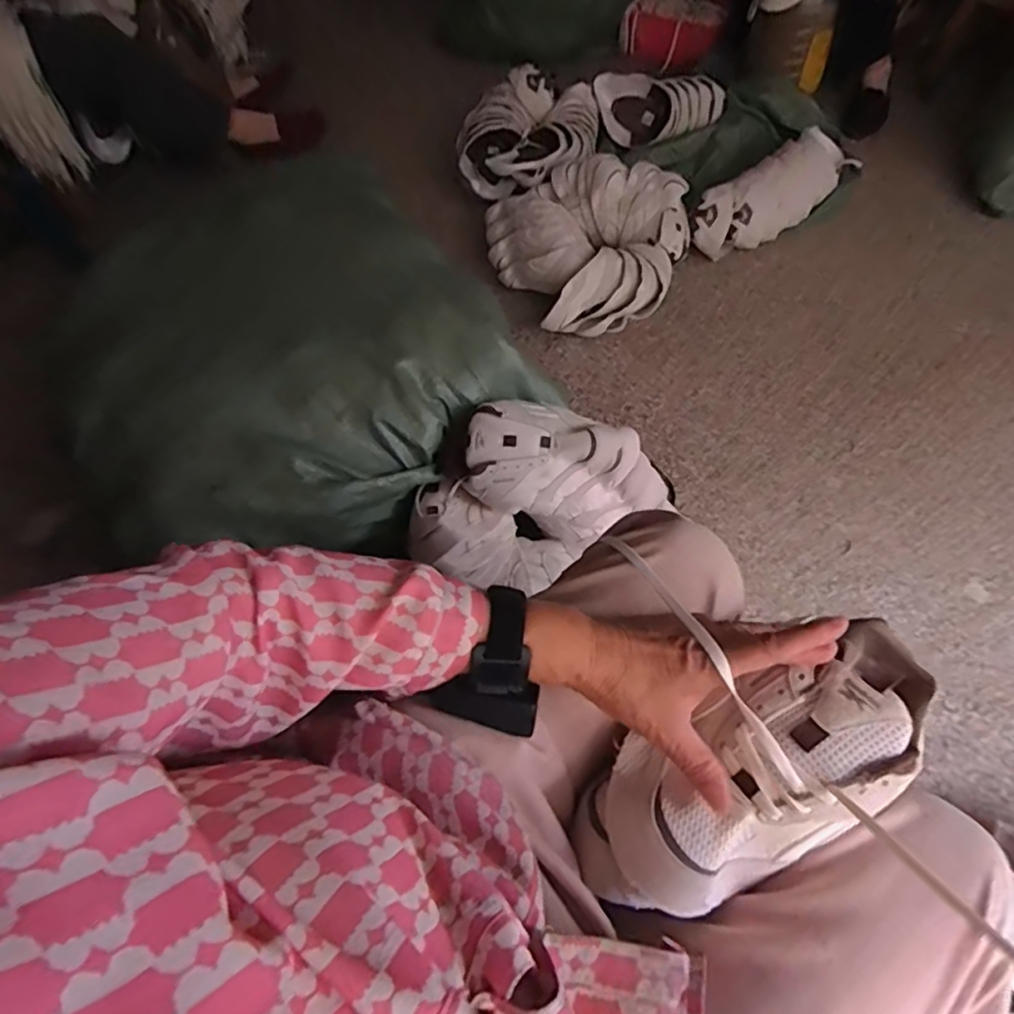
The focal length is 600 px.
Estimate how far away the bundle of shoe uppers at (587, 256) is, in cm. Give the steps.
Opposite edges: (485, 242), (689, 242)
Physical span ≈ 42.0 cm
Span in pixels = 689 - 485 = 204 px
Distance from the camera = focal length × physical span / span in pixels = 600 × 42.0 / 204 = 123.5 cm
